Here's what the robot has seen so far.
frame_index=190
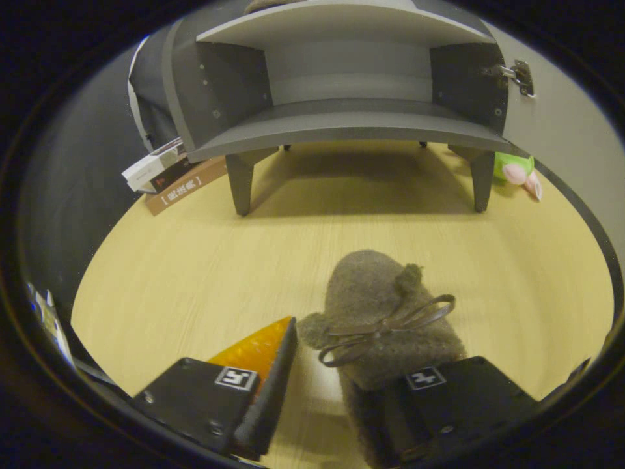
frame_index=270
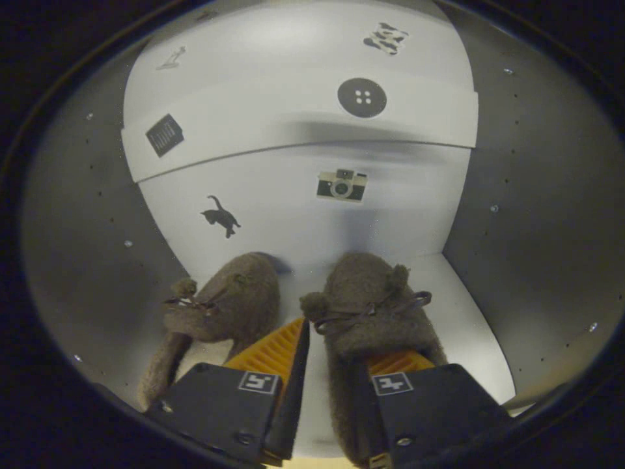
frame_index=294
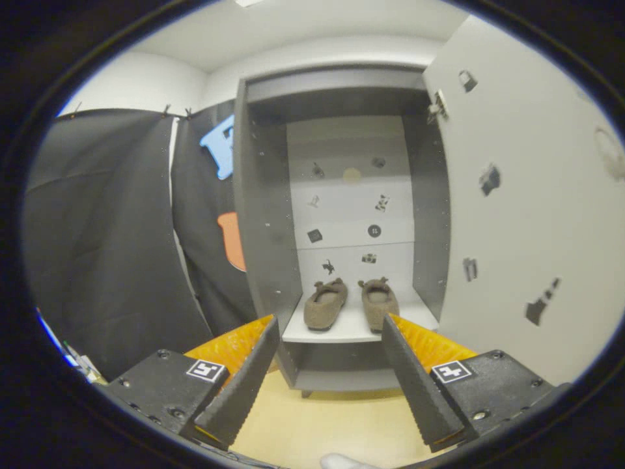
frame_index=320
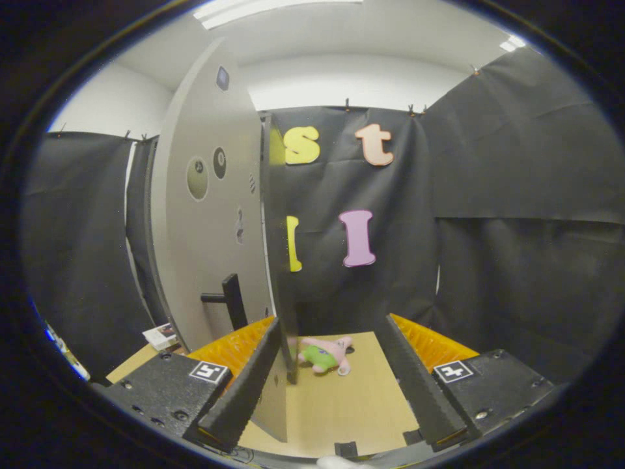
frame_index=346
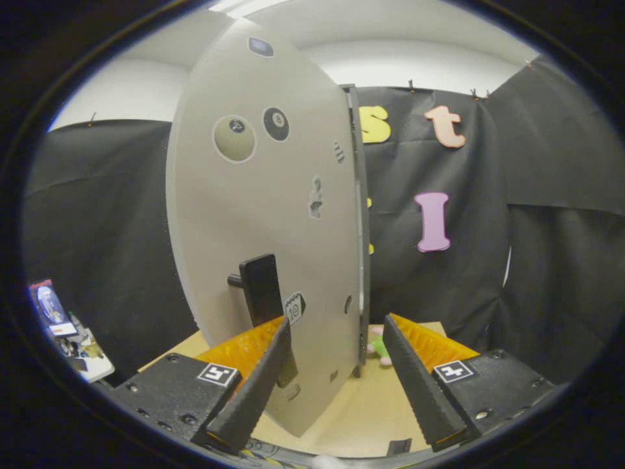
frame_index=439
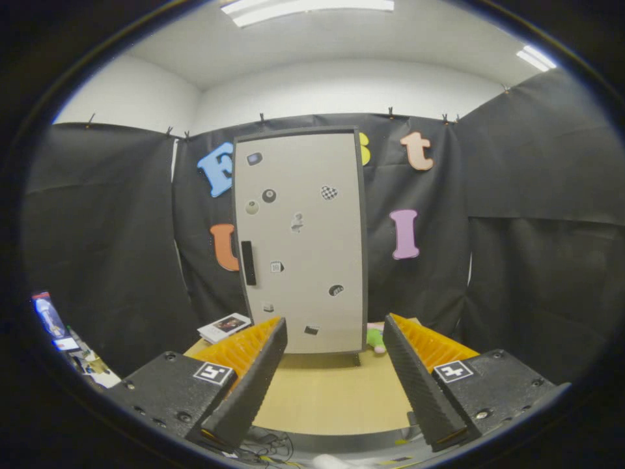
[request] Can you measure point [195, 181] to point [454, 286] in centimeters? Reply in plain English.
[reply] roughly 165.6 centimetres
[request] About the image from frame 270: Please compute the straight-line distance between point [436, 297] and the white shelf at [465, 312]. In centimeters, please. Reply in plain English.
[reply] Just about 4.1 centimetres.
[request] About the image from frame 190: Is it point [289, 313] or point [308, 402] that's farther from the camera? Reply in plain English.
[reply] point [289, 313]
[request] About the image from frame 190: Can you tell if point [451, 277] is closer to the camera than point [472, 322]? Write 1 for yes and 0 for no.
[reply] 0
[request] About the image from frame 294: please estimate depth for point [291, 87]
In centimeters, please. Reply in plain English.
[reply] It's 35.4 centimetres away.
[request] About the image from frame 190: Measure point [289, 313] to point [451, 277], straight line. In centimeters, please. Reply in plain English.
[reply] Roughly 16.1 centimetres in a straight line.
